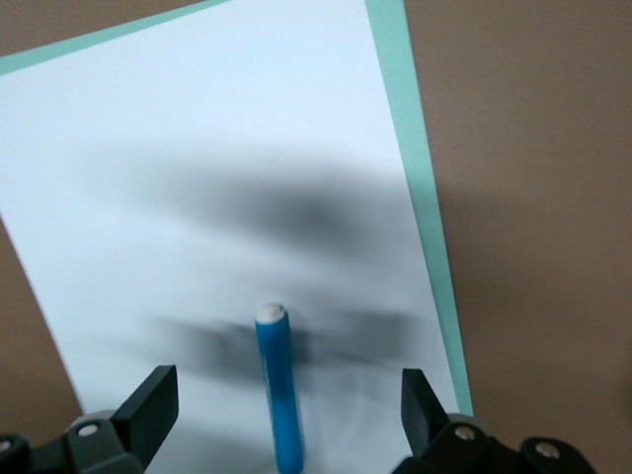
**Question:** What move do the gripper fingers need, in their own frame, to reach the white paper at column 202, row 172 in inches? No need to be exact. Spell it out.
**Answer:** Left: two inches, up: four inches and forward: two inches

**Question:** Along the gripper's pointing direction, would the blue marker at column 271, row 323 lie beyond a 0.6 inches advance? (Y/N)
**Answer:** Y

**Question:** Please check if the fingers are aligned to the blue marker at column 271, row 323 within 0.3 inches. (Y/N)
**Answer:** N

